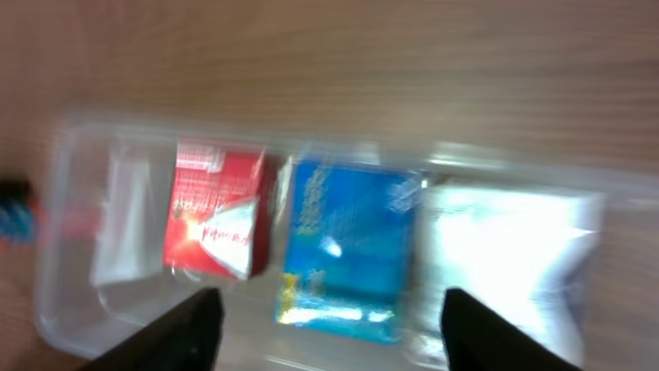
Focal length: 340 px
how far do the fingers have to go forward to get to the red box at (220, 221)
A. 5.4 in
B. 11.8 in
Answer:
A
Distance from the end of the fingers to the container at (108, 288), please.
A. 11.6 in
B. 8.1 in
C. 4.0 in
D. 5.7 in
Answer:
A
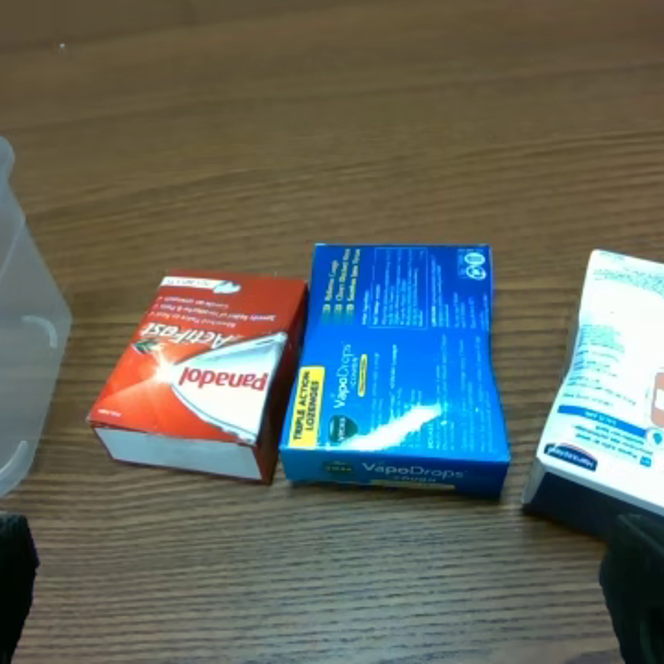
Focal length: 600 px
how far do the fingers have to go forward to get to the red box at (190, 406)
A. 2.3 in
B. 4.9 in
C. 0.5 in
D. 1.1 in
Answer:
B
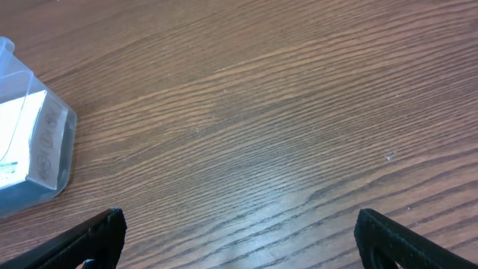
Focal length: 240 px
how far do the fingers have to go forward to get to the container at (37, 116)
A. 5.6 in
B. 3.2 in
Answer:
A
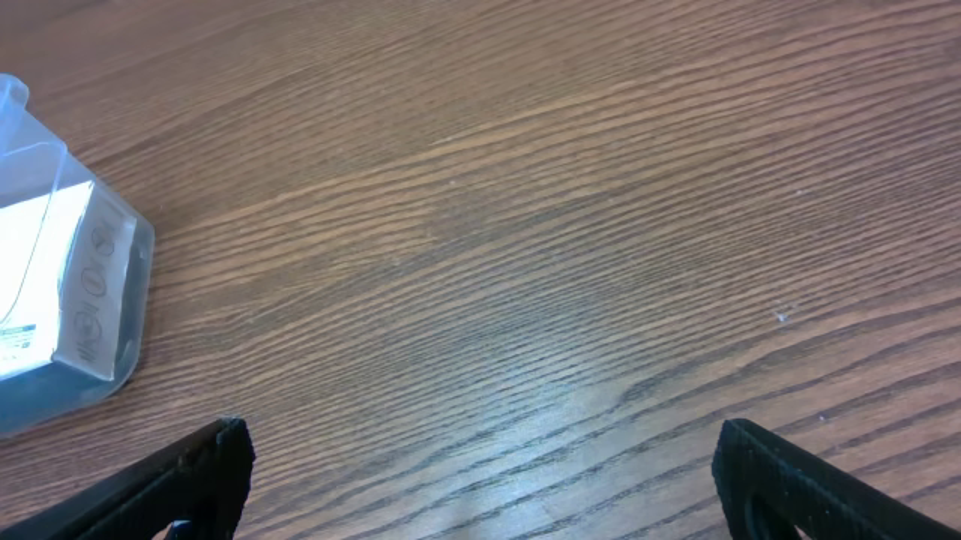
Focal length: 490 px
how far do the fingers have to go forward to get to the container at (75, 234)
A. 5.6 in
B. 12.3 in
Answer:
A
